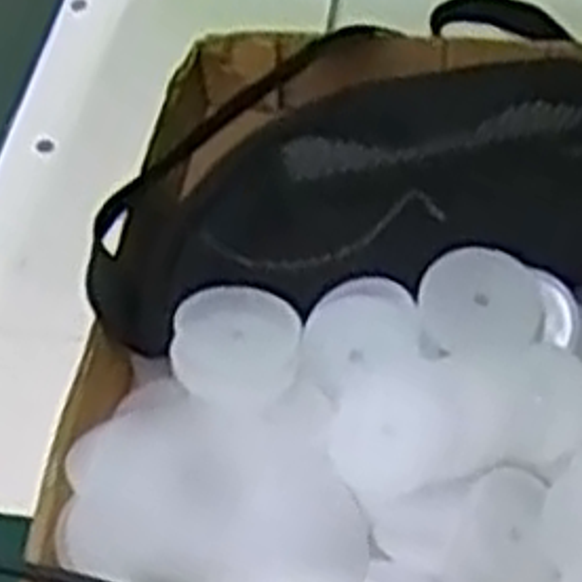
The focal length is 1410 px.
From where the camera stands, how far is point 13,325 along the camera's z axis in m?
0.65

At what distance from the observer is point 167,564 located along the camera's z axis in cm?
52.2

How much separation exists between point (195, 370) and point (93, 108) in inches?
8.75

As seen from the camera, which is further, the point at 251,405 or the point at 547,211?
the point at 547,211

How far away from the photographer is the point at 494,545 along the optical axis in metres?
0.52

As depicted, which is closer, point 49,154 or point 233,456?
point 233,456

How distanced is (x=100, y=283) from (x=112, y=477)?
0.10 metres

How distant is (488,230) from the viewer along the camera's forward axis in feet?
2.00

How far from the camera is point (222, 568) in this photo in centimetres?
52.0

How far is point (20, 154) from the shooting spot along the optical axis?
2.374 feet

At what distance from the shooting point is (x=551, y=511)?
20.54 inches

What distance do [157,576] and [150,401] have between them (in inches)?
2.99

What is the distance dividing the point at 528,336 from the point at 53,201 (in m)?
0.26

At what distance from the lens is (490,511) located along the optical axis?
1.722 ft

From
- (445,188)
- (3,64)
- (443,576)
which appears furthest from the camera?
(3,64)

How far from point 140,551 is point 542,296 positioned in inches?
7.53

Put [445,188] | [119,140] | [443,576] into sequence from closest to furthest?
[443,576]
[445,188]
[119,140]

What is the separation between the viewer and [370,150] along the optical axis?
1.977 ft

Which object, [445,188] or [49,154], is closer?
[445,188]

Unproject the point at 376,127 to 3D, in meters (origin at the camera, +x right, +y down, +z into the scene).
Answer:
(0.036, -0.068, 0.600)

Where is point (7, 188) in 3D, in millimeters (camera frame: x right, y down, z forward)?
(-138, -49, 704)

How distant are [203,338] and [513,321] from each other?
125 mm

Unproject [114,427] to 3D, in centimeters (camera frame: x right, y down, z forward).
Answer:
(-7.0, 5.4, 56.1)
